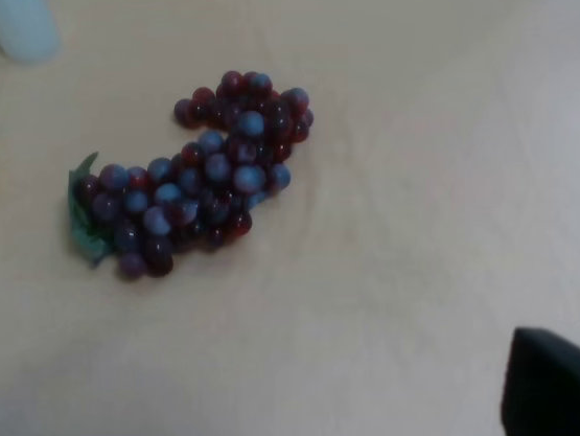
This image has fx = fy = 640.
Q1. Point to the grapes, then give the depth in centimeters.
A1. <192, 191>, 41.4 cm

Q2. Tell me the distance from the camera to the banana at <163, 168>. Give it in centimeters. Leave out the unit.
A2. Not visible

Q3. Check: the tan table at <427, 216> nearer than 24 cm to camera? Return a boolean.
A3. False

